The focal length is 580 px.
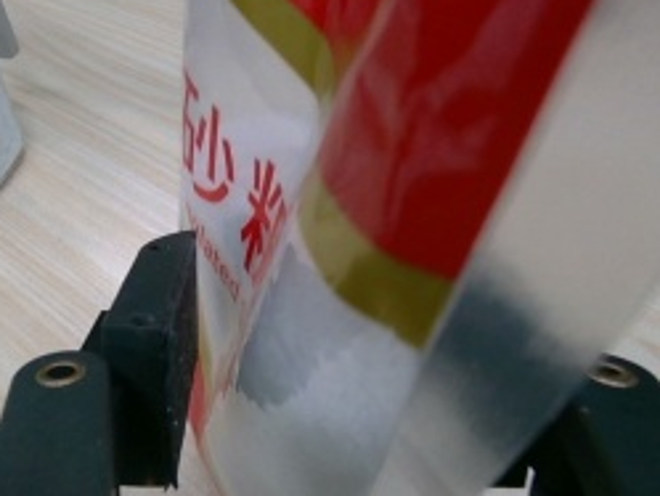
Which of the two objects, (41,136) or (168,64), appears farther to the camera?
(168,64)

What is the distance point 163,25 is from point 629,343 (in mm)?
300

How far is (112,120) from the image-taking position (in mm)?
277

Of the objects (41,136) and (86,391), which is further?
(41,136)

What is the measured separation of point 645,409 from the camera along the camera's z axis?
0.069m

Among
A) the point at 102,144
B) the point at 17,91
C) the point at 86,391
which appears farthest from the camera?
the point at 17,91

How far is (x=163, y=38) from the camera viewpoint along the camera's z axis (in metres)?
0.336

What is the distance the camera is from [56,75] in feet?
0.992

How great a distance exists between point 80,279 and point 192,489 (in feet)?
0.302

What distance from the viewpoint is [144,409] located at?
0.230 ft

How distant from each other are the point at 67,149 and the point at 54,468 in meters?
0.242

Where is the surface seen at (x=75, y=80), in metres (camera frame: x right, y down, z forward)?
(-0.140, -0.092, 0.299)

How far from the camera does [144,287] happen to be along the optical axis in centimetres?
7.8

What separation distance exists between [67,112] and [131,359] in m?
0.252

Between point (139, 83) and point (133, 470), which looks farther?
point (139, 83)

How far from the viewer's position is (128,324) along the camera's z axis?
0.068 m

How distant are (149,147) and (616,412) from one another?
239mm

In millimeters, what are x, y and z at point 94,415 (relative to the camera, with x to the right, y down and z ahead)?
(-25, 18, 58)

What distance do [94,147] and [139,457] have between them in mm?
223

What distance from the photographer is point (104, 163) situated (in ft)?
0.837

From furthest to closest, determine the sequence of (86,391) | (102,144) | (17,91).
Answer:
(17,91), (102,144), (86,391)

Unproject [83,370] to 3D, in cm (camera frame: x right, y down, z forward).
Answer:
(-2.9, 1.4, 6.4)

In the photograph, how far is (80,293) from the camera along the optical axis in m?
0.205
